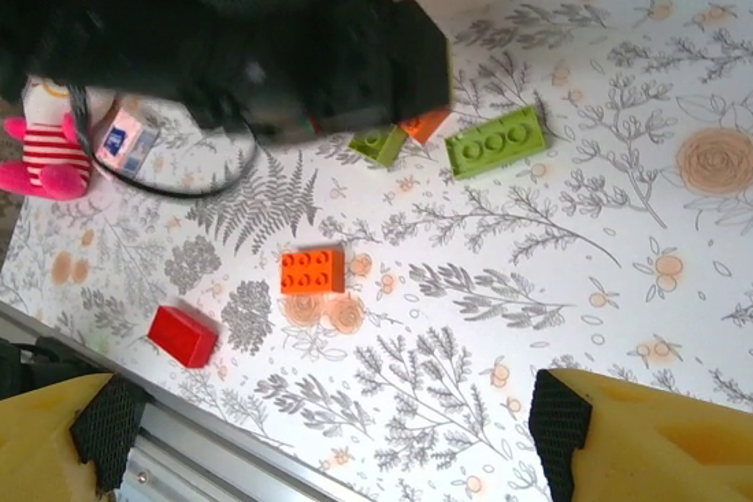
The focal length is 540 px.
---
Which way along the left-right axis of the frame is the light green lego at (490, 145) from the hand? right
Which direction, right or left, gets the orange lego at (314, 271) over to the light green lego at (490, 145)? right
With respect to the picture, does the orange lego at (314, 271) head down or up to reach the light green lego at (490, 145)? up
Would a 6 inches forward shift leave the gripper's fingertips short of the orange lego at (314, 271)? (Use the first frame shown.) yes
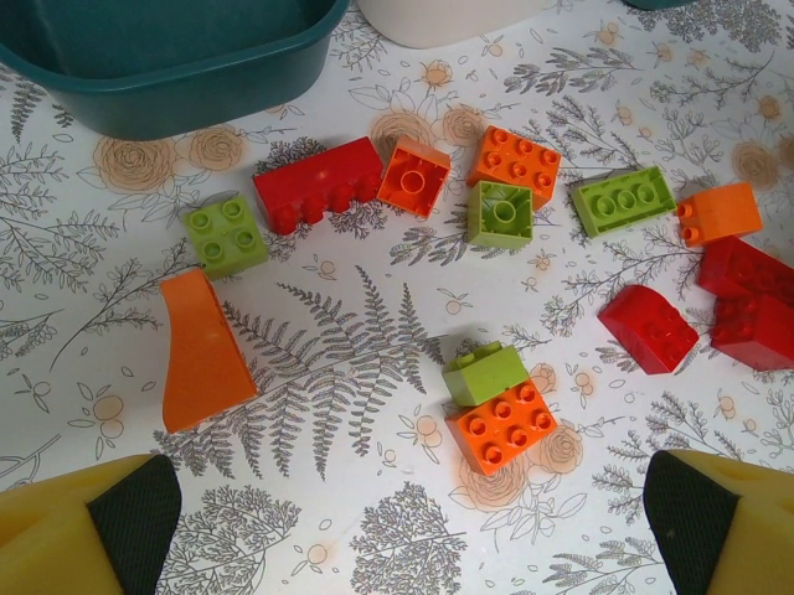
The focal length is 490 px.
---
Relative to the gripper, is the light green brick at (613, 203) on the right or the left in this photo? right
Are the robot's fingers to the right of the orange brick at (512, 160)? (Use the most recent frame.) no
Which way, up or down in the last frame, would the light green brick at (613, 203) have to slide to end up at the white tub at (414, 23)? up
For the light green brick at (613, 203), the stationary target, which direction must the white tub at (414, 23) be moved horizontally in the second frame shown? right
